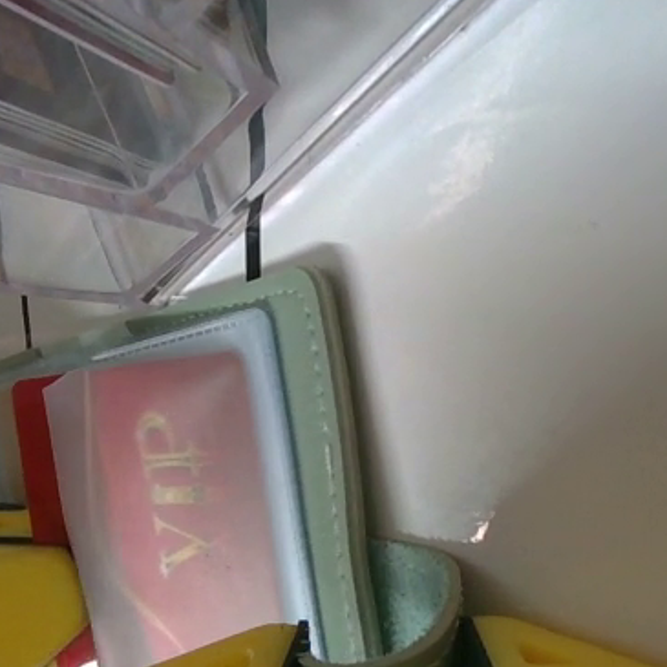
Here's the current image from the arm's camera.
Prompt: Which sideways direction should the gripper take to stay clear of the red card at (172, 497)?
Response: right

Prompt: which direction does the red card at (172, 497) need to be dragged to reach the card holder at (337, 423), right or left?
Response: right

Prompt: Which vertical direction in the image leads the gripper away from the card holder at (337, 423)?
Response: down

